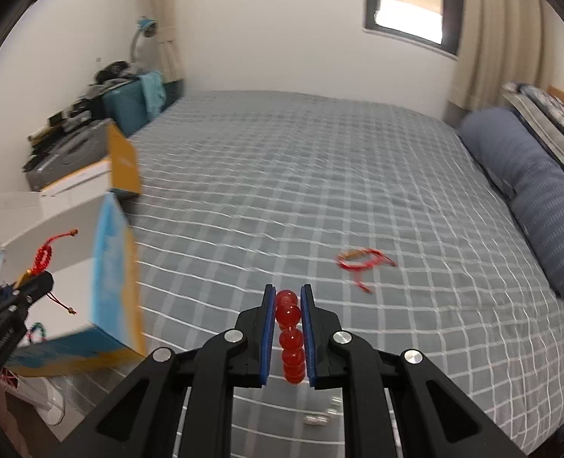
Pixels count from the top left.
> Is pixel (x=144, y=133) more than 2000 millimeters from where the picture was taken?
No
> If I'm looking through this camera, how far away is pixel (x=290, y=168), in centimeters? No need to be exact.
57 centimeters
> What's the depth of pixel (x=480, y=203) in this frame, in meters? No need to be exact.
0.50 meters
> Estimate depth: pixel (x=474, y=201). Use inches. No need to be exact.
20 inches
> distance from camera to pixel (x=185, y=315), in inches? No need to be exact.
11 inches
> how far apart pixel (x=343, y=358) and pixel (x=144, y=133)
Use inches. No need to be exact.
43 inches
